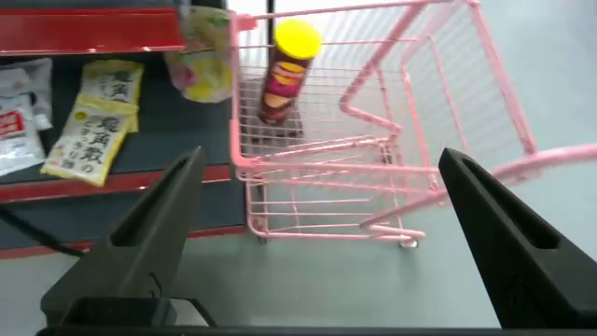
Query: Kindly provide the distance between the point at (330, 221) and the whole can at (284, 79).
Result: ~75.5 cm
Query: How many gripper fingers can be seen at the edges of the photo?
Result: Two gripper fingers can be seen.
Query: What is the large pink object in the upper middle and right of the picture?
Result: a wire basket
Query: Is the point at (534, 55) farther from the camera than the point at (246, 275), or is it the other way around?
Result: the point at (534, 55)
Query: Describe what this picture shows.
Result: A gripper's two dark fingers frame a pink wire basket holding a yellow-topped container, next to dark shelves with red edges and small packets on them.
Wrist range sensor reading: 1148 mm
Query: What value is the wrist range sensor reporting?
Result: The wrist range sensor is reporting 1148 mm.
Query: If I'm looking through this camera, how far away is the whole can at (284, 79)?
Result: ~46.8 cm
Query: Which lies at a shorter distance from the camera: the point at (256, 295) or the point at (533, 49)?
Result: the point at (256, 295)
